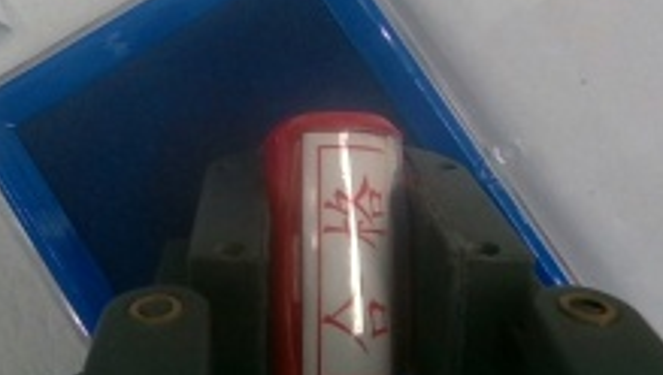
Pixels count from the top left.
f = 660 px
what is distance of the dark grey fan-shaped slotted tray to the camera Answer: The camera can't see the dark grey fan-shaped slotted tray from here.
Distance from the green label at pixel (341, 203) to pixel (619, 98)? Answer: I'd need a view that shows the green label, and this one doesn't.
Tell me the distance from the viewpoint to the red stamp. Answer: around 9 centimetres
From the camera's point of view, is pixel (231, 358) or the blue tray at pixel (28, 161) farther away? Answer: the blue tray at pixel (28, 161)
